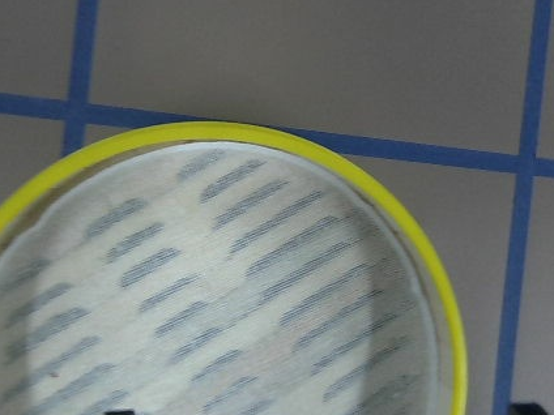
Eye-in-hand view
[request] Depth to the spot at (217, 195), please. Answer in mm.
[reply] 291 mm
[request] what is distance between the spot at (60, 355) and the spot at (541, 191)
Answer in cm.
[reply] 25.9 cm
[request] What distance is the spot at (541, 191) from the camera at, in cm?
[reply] 32.4 cm
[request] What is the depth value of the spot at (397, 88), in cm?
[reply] 31.3 cm
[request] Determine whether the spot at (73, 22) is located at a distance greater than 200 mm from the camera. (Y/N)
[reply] Y
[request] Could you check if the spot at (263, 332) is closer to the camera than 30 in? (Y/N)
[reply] Y
